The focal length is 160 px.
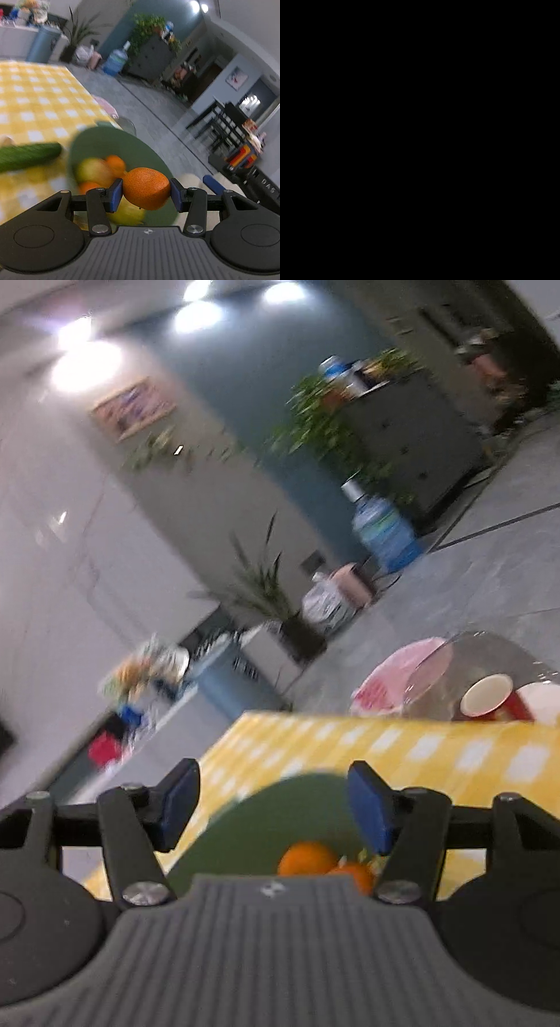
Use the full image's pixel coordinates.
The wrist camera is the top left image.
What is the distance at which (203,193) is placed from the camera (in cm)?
9.3

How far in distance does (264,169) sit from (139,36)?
270.9 centimetres

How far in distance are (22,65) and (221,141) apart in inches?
107.50

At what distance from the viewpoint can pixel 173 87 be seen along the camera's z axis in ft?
15.841

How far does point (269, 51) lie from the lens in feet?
7.423

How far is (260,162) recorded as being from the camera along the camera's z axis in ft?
6.184

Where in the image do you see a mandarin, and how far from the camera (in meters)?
(146,188), 0.126 meters

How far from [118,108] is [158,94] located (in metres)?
1.913

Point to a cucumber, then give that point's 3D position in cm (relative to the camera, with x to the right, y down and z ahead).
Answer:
[18,157], at (-16.6, 2.2, 17.2)

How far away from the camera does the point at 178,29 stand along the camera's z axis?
9.483ft

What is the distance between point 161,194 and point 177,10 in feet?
11.292

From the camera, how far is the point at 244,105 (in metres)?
3.843

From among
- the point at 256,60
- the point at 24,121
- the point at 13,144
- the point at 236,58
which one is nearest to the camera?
the point at 13,144

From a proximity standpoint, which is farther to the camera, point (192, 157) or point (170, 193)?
point (192, 157)

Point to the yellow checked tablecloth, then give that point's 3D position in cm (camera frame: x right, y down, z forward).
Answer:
[28, 94], at (-27.0, -11.0, 31.2)

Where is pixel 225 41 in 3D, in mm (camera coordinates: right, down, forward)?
(2312, -2784, 3399)

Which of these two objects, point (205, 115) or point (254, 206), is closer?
point (254, 206)

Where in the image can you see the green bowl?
[125,142]

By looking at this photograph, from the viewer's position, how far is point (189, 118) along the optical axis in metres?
3.466

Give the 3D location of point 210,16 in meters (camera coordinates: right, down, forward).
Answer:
(1.680, -3.058, 2.794)

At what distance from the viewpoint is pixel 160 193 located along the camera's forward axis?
127mm
